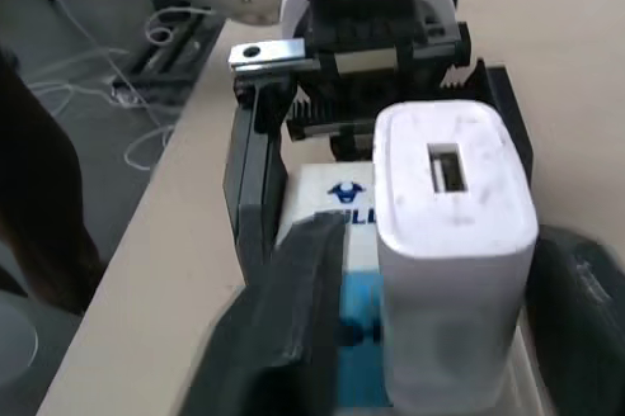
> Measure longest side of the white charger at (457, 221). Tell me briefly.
Somewhere around 2.5in.
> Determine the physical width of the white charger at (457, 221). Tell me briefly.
Around 0.9in across.
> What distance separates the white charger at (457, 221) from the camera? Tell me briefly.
3.0in.
